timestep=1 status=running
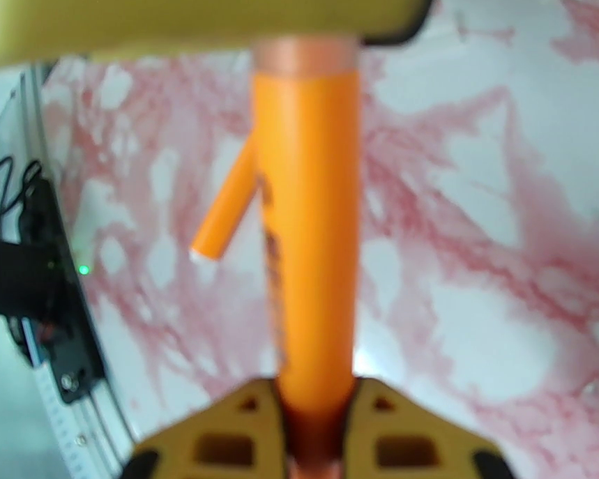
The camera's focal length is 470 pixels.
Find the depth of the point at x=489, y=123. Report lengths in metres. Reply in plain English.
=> Seen from the camera, the point at x=489, y=123 lies at a depth of 0.177 m.
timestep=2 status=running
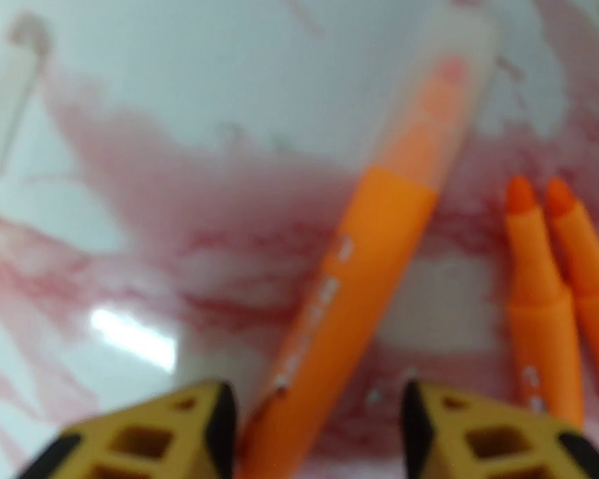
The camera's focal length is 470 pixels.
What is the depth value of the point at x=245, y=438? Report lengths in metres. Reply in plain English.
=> From the lens, the point at x=245, y=438 is about 0.099 m away.
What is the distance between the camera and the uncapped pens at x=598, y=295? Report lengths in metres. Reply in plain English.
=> Measured from the camera, the uncapped pens at x=598, y=295 are 0.084 m away.
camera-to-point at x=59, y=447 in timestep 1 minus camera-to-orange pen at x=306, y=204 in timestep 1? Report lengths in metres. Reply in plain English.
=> Along the depth axis, the point at x=59, y=447 in timestep 1 lies beyond the orange pen at x=306, y=204 in timestep 1 by 0.270 m.
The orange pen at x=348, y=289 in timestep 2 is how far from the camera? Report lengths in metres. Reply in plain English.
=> The depth of the orange pen at x=348, y=289 in timestep 2 is 0.088 m.
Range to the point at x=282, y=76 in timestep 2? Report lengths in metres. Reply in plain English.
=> The z-distance from the camera to the point at x=282, y=76 in timestep 2 is 0.092 m.
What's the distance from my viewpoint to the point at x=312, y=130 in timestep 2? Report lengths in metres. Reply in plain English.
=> Relative to the camera, the point at x=312, y=130 in timestep 2 sits at a depth of 0.094 m.
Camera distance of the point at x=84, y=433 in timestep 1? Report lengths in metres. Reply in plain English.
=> The distance between the lens and the point at x=84, y=433 in timestep 1 is 0.310 m.
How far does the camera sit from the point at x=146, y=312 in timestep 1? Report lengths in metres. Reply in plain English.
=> From where the picture was taken, the point at x=146, y=312 in timestep 1 is about 0.278 m away.
